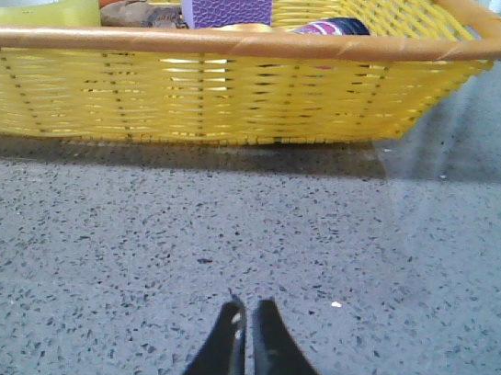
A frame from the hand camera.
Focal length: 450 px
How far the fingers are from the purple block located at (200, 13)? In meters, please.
0.271 meters

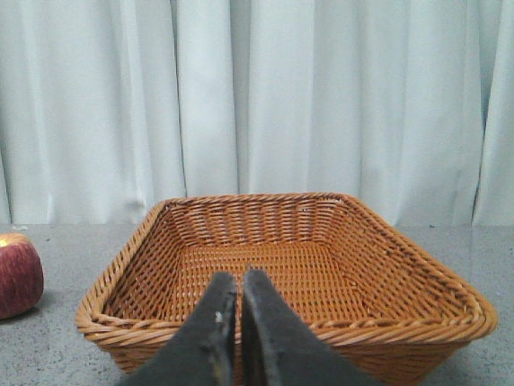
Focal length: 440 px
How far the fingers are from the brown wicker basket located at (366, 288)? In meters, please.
0.298 meters

